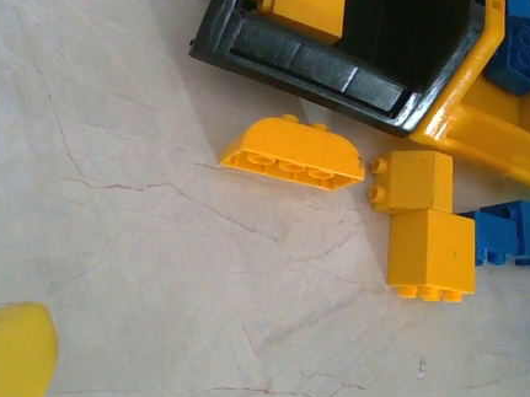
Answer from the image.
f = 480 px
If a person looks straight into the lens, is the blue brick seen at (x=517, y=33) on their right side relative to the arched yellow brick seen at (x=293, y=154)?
no
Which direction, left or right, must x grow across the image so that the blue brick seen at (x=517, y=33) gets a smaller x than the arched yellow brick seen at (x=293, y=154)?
left
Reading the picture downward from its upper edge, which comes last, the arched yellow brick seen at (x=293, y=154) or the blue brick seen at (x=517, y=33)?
the arched yellow brick
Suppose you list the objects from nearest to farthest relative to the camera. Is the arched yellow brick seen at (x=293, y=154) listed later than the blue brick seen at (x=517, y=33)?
no
